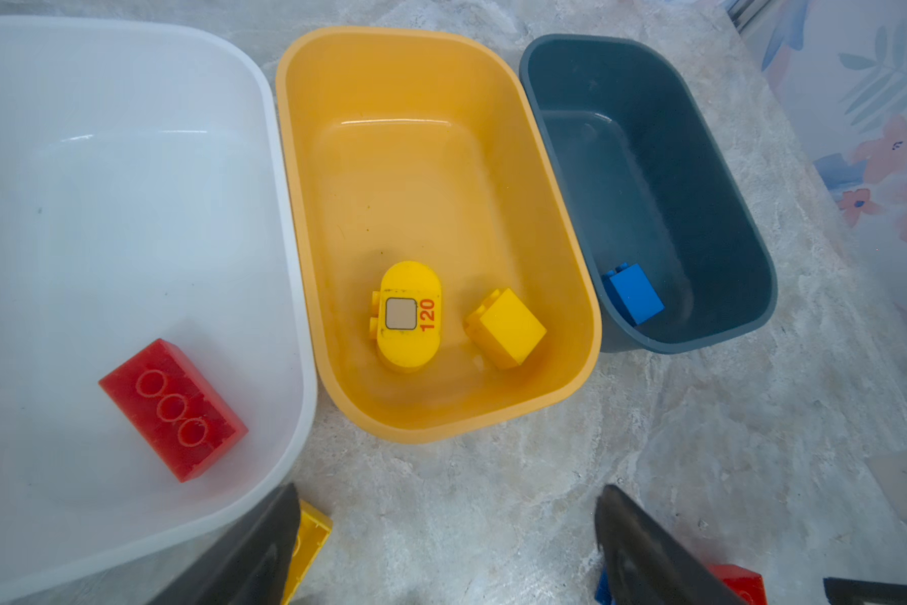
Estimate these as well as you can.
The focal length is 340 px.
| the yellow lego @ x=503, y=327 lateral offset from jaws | right 4 cm |
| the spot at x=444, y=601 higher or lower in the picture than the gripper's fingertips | lower |
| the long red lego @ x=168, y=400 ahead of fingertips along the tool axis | 8 cm |
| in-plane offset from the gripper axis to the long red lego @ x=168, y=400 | left 14 cm; down 3 cm |
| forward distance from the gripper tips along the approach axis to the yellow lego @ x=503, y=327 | 13 cm |
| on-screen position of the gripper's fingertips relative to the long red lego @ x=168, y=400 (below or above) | below |
